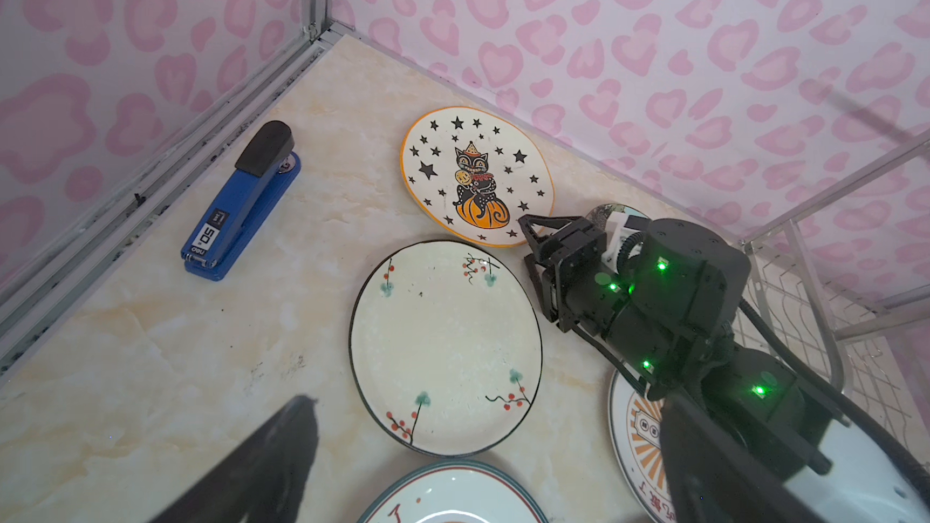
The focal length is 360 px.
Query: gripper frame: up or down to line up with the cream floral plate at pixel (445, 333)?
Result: down
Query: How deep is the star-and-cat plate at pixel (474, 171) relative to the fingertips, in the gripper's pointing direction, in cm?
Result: approximately 41.5 cm
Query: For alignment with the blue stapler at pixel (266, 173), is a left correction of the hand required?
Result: yes
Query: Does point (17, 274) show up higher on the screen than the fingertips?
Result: yes
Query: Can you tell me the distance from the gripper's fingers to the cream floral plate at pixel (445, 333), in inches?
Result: approximately 11.8 in
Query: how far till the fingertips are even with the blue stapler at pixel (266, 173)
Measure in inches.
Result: approximately 10.6 in
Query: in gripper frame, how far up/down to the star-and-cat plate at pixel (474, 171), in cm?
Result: 9.3 cm down
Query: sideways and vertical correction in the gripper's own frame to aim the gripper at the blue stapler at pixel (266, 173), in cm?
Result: 20.6 cm left; 3.9 cm down
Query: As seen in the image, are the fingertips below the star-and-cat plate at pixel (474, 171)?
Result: yes
